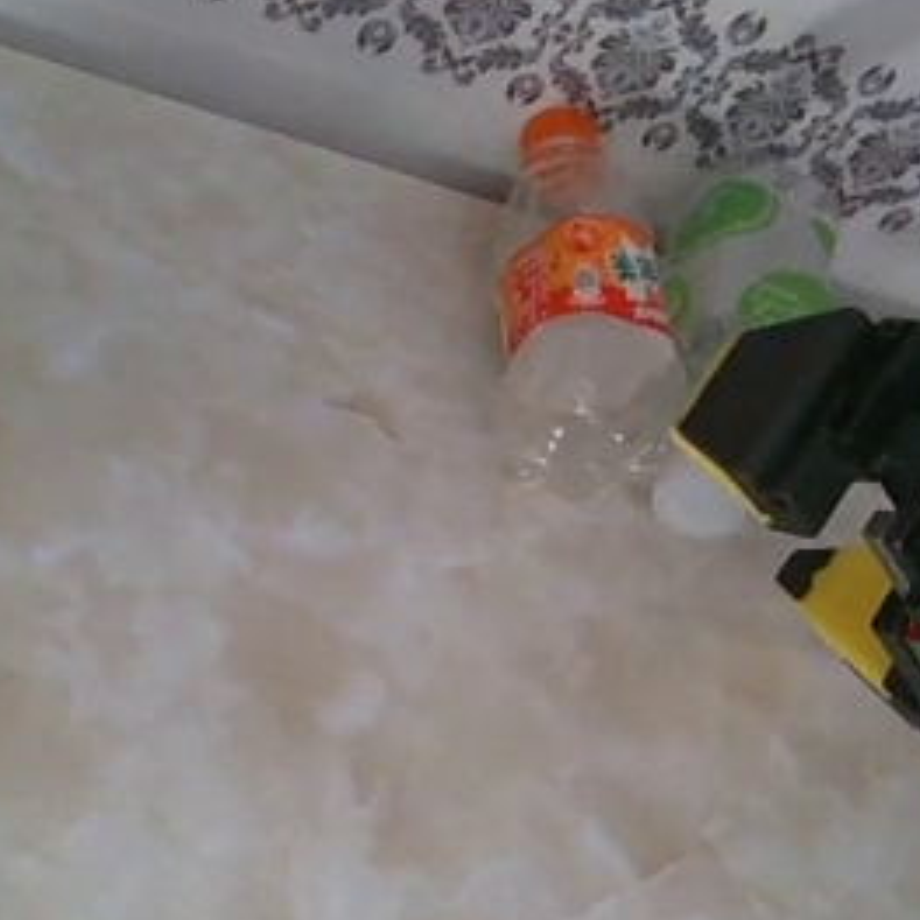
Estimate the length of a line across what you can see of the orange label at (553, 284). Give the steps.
Actual span ≈ 5.3 cm
Edge pixels: (499, 293), (655, 268)
Span in pixels = √((655 − 499)² + (293 − 268)²) = 158 px
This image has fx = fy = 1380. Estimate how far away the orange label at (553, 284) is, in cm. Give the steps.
Distance = focal length × actual span / span in pixels = 1380 × 5.3 / 158 = 46.3 cm
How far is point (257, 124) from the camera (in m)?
0.51
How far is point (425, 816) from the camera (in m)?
0.40
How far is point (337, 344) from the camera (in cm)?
46.9
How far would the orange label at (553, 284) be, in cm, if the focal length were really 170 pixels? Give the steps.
Distance = focal length × actual span / span in pixels = 170 × 5.3 / 158 = 5.7 cm
